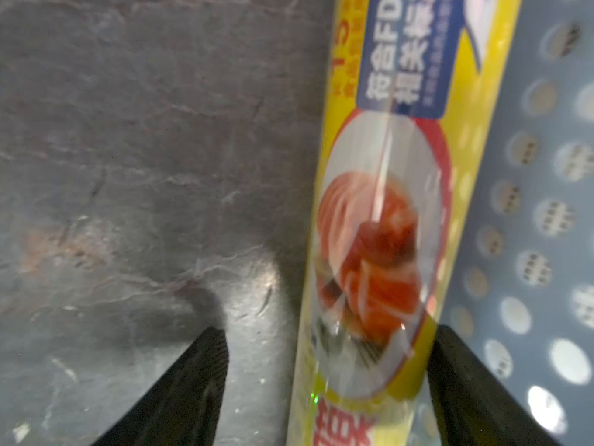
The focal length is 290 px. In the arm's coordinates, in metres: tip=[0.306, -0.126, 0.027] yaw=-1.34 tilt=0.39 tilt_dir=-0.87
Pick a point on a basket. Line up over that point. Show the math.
Basket: at (579, 198)
Where the gripper would land: (320, 346)
Offset right in the picture ≈ 0.056 m
Offset up in the picture ≈ 0.051 m
Picture right, in the arm's axes = (cos(yaw), sin(yaw)) = (cos(-1.34), sin(-1.34)) = (0.229, -0.973)
Picture up, in the arm's axes = (-sin(yaw), cos(yaw)) = (0.973, 0.229)
Move = offset right × picture right + offset up × picture up = 0.056 × (0.229, -0.973) + 0.051 × (0.973, 0.229) = (0.062, -0.043) m
Goal = tip + move = (0.306, -0.126) + (0.062, -0.043) = (0.368, -0.169) m
Length of the move = √(0.062² + (-0.043)²) = 0.075 m
Lined up to begin with (within 0.02 m)? 0.075 ≥ 0.02, so no
